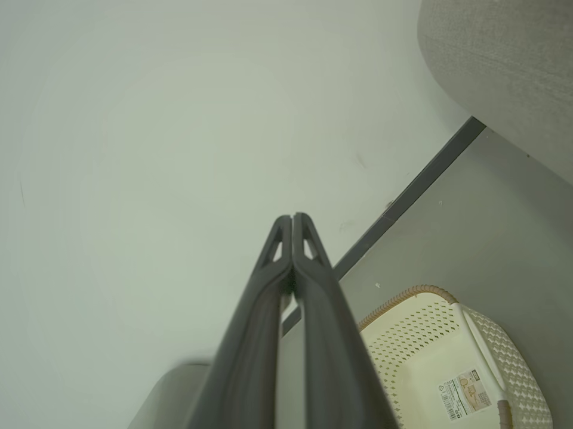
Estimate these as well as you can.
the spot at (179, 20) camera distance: 17.1 in.
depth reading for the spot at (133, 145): 22.3 in.
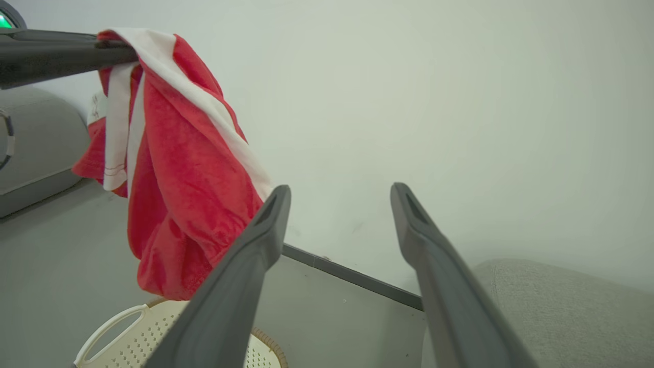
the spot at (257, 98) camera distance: 21.9 in.
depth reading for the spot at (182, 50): 6.9 in.
